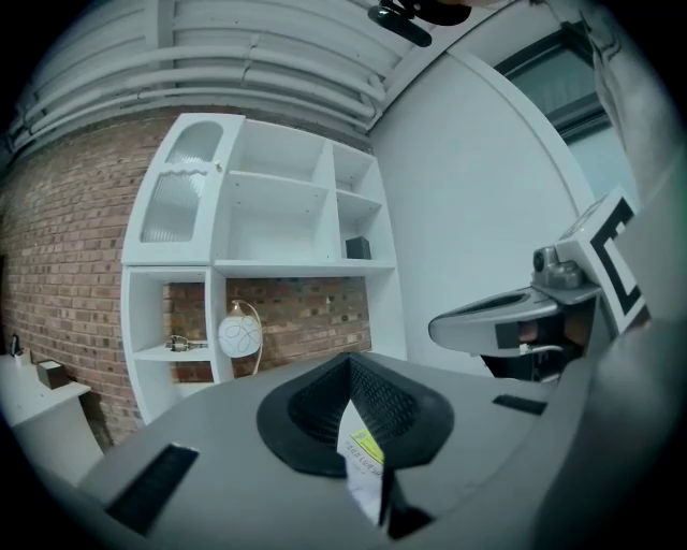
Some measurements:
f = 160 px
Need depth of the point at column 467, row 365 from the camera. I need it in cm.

Roughly 66.4 centimetres.

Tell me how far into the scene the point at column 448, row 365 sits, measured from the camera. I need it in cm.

It's 75.7 centimetres away.

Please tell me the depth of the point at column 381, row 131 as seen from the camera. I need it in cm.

Maybe 117.0 centimetres.

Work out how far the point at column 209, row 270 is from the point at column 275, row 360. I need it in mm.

Just about 512 millimetres.

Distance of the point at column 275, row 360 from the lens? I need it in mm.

Somewhere near 669 millimetres.

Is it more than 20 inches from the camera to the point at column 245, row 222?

yep

